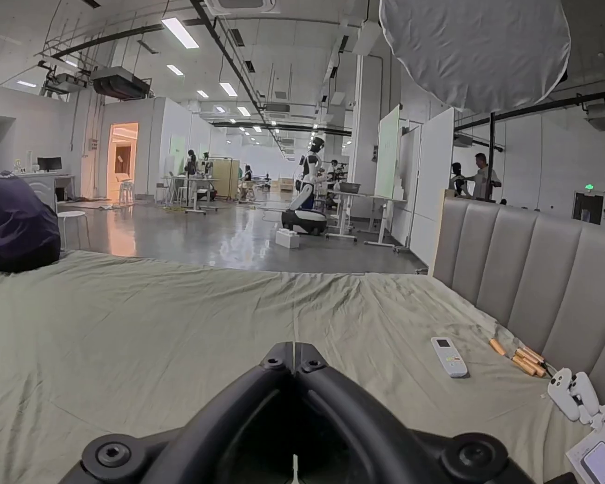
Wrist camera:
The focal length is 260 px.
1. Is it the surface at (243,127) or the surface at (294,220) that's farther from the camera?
surface at (243,127)
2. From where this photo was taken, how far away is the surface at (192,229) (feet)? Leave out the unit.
13.0
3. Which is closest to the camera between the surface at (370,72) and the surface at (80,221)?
surface at (80,221)
